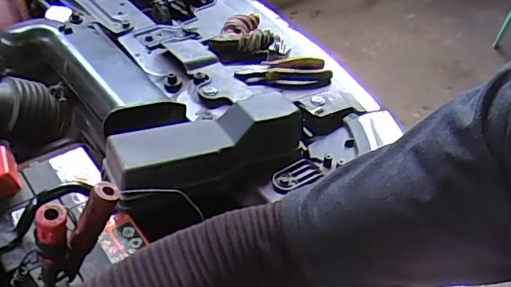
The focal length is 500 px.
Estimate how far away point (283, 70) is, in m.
0.737
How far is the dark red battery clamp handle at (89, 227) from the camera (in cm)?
42.1
